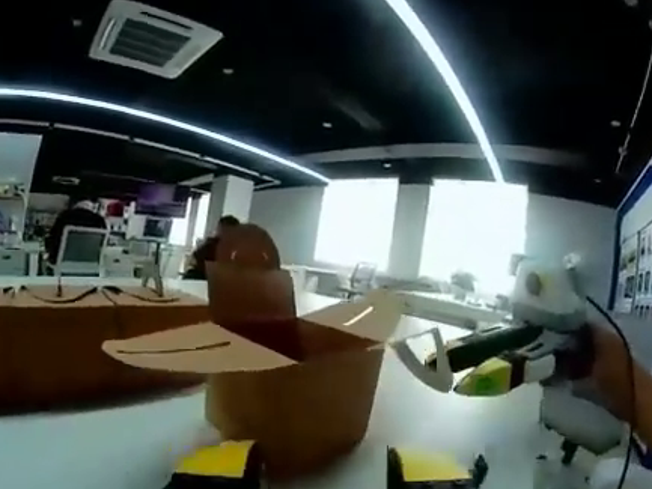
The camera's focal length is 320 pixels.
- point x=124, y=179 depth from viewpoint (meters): 5.242
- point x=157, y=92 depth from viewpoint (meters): 3.131
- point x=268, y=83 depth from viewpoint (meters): 3.198
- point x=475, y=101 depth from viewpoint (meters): 2.875
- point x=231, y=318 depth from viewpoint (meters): 0.231
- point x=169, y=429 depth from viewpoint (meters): 0.184
